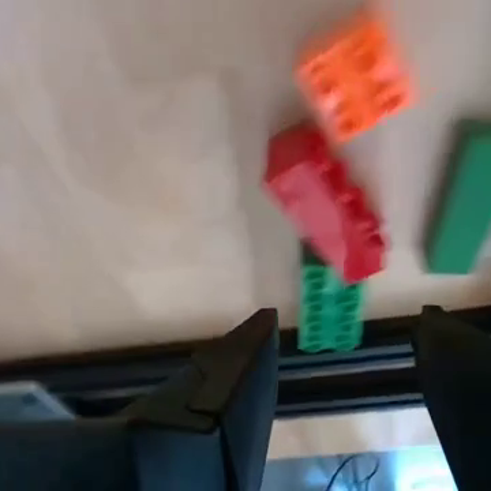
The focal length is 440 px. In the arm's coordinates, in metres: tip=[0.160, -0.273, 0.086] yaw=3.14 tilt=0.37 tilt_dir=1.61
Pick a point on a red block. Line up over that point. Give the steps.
Red block: at (325, 217)
Where the gripper would land: (326, 171)
Gap right in the image: about 0.000 m
Gap up in the image: about -0.018 m
Image right, in the arm's axes = (cos(yaw), sin(yaw)) = (cos(3.14), sin(3.14)) = (-1.000, 0.002)
Image up, in the arm's axes = (-sin(yaw), cos(yaw)) = (-0.002, -1.000)
Move = gap right * image right + gap up * image up = 0.000 * (-1.000, 0.002) + (-0.018) * (-0.002, -1.000) = (0.000, 0.018) m
Goal = tip + move = (0.160, -0.273) + (0.000, 0.018) = (0.160, -0.255) m
Length of the move = sqrt(0.000^2 + 0.018^2) = 0.018 m
Lined up before the move (within 0.02 m)? 0.018 < 0.02, so yes
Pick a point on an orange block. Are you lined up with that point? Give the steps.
Orange block: at (356, 78)
Where the gripper would land: (326, 171)
Gap right in the image: about 0.009 m
Gap up in the image: about 0.032 m
Image right, in the arm's axes = (cos(yaw), sin(yaw)) = (cos(3.14), sin(3.14)) = (-1.000, 0.002)
Image up, in the arm's axes = (-sin(yaw), cos(yaw)) = (-0.002, -1.000)
Move = gap right * image right + gap up * image up = 0.009 * (-1.000, 0.002) + 0.032 * (-0.002, -1.000) = (-0.009, -0.032) m
Goal = tip + move = (0.160, -0.273) + (-0.009, -0.032) = (0.151, -0.305) m
Length of the move = sqrt((-0.009)^2 + (-0.032)^2) = 0.033 m
Lined up (within 0.02 m)? 0.033 >= 0.02, so no
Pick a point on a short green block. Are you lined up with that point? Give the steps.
Short green block: at (329, 306)
Where the gripper would land: (326, 171)
Gap right in the image: about 0.005 m
Gap up in the image: about -0.084 m
Image right, in the arm's axes = (cos(yaw), sin(yaw)) = (cos(3.14), sin(3.14)) = (-1.000, 0.002)
Image up, in the arm's axes = (-sin(yaw), cos(yaw)) = (-0.002, -1.000)
Move = gap right * image right + gap up * image up = 0.005 * (-1.000, 0.002) + (-0.084) * (-0.002, -1.000) = (-0.005, 0.084) m
Goal = tip + move = (0.160, -0.273) + (-0.005, 0.084) = (0.155, -0.189) m
Length of the move = sqrt((-0.005)^2 + 0.084^2) = 0.084 m
Lined up (within 0.02 m)? 0.084 >= 0.02, so no
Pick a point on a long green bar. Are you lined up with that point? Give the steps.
Long green bar: at (469, 195)
Where the gripper would land: (326, 171)
Gap right in the image: about 0.061 m
Gap up in the image: about -0.019 m
Image right, in the arm's axes = (cos(yaw), sin(yaw)) = (cos(3.14), sin(3.14)) = (-1.000, 0.002)
Image up, in the arm's axes = (-sin(yaw), cos(yaw)) = (-0.002, -1.000)
Move = gap right * image right + gap up * image up = 0.061 * (-1.000, 0.002) + (-0.019) * (-0.002, -1.000) = (-0.061, 0.019) m
Goal = tip + move = (0.160, -0.273) + (-0.061, 0.019) = (0.099, -0.254) m
Length of the move = sqrt((-0.061)^2 + 0.019^2) = 0.064 m
Lined up (within 0.02 m)? 0.064 >= 0.02, so no
